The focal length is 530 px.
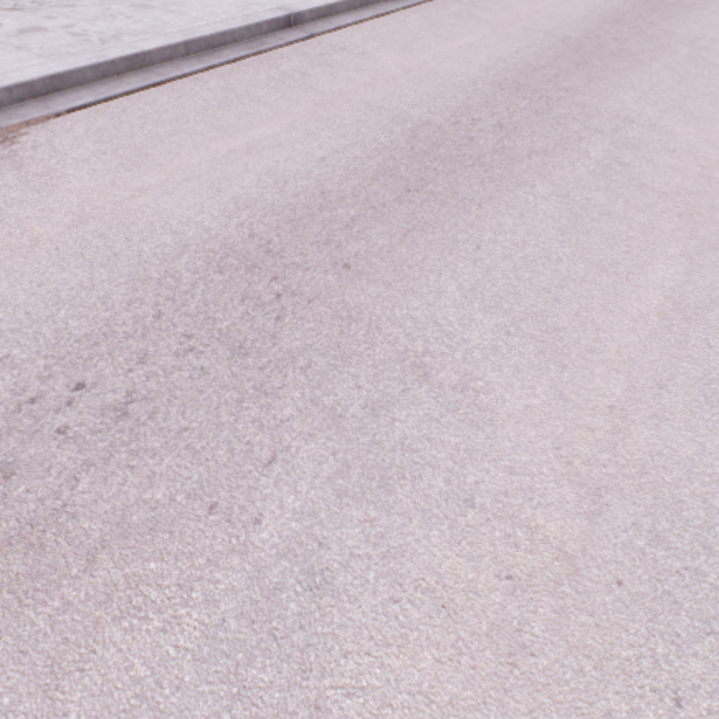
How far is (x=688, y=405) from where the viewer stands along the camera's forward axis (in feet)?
9.94

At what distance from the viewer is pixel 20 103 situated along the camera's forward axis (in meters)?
5.02

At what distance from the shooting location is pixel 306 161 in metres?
4.78

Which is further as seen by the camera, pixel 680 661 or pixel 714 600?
pixel 714 600

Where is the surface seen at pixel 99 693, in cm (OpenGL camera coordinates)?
(-88, -113, -176)

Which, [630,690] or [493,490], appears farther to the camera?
[493,490]

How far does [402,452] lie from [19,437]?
6.03ft

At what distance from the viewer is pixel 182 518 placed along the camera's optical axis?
2.23 m

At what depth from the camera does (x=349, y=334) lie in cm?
316

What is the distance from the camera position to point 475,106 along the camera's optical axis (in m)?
6.15

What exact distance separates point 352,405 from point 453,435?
527mm

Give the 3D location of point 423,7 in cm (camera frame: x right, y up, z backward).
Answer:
(117, 659, -980)

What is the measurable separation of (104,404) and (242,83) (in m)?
5.01

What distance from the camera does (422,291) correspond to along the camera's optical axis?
3532mm

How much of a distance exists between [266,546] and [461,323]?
72.1 inches

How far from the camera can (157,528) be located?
218 centimetres

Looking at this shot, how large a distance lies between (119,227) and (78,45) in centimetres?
383

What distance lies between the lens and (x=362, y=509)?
236 cm

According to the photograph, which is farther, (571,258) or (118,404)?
(571,258)

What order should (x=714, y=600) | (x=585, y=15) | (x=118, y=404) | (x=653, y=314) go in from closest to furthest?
(x=714, y=600) → (x=118, y=404) → (x=653, y=314) → (x=585, y=15)

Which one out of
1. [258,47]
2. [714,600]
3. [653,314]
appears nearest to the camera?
[714,600]

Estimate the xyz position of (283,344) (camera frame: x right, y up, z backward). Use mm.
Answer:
(-451, 91, -3043)

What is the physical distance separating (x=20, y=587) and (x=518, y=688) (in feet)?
6.13
